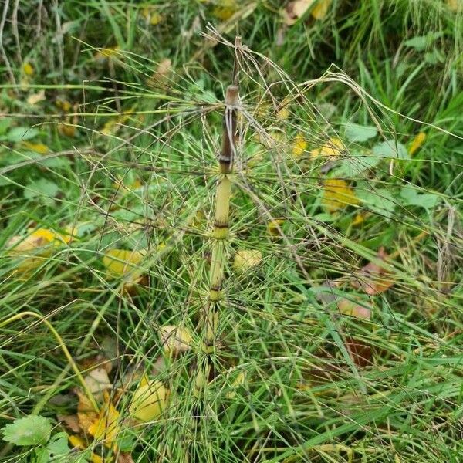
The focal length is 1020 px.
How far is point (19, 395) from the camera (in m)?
0.89
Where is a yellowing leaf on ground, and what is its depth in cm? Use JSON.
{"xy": [35, 247], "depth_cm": 99.4}
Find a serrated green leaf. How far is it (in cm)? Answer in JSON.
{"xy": [390, 150], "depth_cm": 100.8}
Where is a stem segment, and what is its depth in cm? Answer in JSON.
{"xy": [222, 217], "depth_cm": 73.3}
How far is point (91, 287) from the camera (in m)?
0.96
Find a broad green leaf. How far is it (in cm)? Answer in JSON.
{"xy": [376, 200], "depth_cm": 97.5}
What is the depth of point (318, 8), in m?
1.20
